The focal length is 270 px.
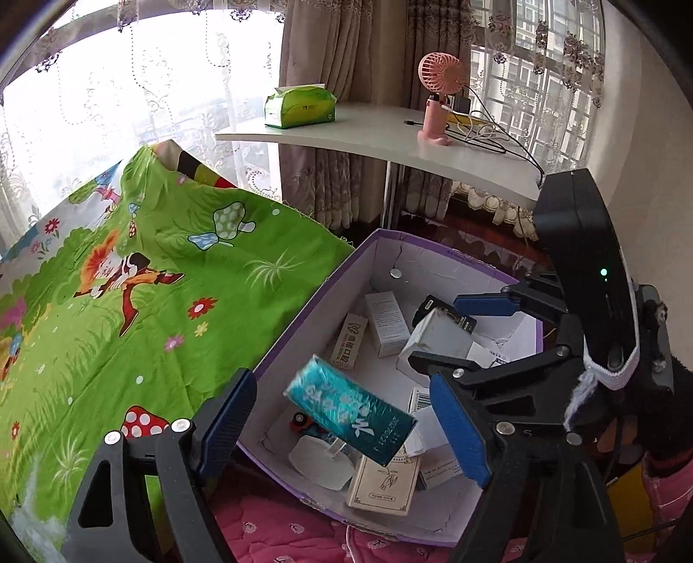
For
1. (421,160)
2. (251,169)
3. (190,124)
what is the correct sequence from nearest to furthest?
(421,160), (190,124), (251,169)

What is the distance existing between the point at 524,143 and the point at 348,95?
1.031 m

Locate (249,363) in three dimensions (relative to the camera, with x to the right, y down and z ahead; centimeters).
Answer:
(-8.2, 5.6, 22.1)

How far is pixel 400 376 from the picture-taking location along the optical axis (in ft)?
1.075

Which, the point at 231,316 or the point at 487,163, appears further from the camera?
the point at 487,163

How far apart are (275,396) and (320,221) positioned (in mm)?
990

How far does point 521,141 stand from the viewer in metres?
1.059

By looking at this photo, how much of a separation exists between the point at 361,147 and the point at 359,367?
32.7cm

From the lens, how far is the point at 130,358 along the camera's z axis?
0.218 meters

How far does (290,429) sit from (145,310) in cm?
22.8

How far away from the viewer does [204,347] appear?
229mm

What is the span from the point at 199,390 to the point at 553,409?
0.800ft

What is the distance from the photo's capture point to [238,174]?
0.787 metres

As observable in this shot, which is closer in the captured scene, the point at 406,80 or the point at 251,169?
the point at 251,169

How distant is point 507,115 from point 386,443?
5.607ft

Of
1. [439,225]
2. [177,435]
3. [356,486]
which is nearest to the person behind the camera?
[177,435]

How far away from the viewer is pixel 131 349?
22.5cm

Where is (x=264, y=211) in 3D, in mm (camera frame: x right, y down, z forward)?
(-106, -120, 341)

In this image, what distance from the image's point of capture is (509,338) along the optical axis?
0.329 metres

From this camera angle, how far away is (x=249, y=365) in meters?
0.219

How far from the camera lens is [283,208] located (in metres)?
0.344

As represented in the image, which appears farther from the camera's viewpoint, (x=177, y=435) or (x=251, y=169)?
(x=251, y=169)

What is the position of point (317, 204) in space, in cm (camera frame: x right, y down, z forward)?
(-10.3, -40.2, 107.8)
